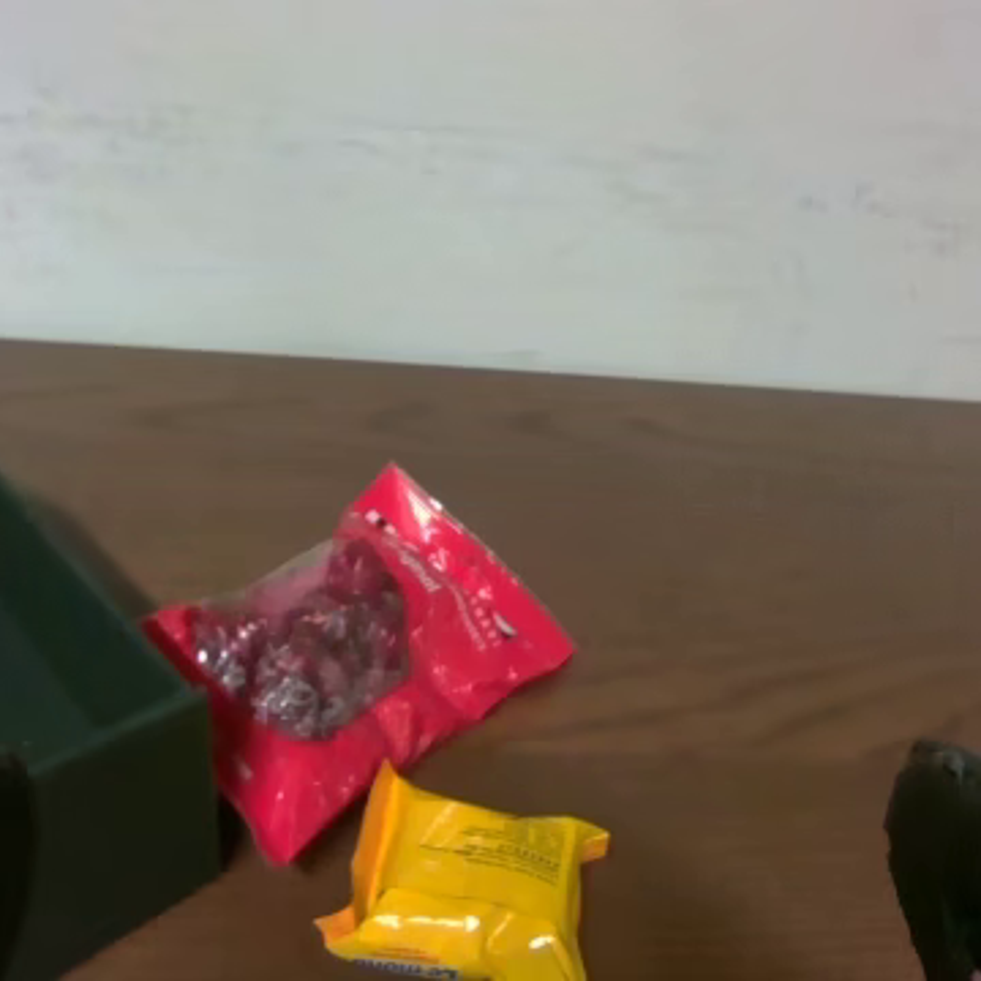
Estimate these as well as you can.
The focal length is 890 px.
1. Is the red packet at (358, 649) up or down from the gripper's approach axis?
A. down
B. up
A.
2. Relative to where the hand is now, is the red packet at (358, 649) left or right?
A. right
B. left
B.
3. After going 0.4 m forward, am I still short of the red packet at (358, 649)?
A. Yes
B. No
B.
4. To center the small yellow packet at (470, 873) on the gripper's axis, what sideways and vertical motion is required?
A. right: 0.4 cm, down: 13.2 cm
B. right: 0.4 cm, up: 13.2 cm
A.
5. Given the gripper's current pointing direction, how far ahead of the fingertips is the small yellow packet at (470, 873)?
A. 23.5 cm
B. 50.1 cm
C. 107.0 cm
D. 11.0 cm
D.
